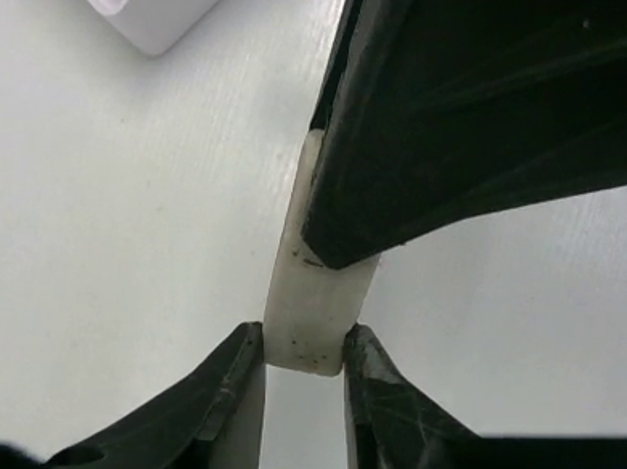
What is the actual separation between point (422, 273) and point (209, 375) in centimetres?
24.4

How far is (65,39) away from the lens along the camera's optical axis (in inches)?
13.56

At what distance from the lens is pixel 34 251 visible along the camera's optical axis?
0.34 meters

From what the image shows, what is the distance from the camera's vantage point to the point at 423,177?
11.0 centimetres

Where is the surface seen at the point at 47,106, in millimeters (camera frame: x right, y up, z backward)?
(-143, 69, -344)

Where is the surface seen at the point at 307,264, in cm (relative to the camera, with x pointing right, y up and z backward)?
(-0.1, -0.6, -13.4)

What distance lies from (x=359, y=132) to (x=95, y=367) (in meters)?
0.28

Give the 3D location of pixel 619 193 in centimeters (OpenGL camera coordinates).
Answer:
(16.7, 2.2, -33.9)

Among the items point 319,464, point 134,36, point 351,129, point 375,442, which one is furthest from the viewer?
point 319,464

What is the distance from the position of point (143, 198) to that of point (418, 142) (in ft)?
0.86

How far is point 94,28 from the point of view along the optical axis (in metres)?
0.34

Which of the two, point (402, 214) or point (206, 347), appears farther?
point (206, 347)

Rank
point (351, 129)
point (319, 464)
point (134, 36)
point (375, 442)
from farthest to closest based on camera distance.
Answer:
point (319, 464) > point (134, 36) > point (351, 129) > point (375, 442)

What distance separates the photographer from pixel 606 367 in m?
0.34

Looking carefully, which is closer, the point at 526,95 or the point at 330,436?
the point at 526,95

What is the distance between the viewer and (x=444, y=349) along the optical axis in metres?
0.34

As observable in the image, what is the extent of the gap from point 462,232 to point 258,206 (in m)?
0.11

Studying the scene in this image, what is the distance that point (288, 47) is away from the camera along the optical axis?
343 millimetres

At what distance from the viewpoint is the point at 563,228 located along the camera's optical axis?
13.36 inches

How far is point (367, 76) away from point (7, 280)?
0.31 meters

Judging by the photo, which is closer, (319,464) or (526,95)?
(526,95)

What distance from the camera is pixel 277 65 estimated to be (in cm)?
34.3

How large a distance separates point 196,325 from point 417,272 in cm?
12.3
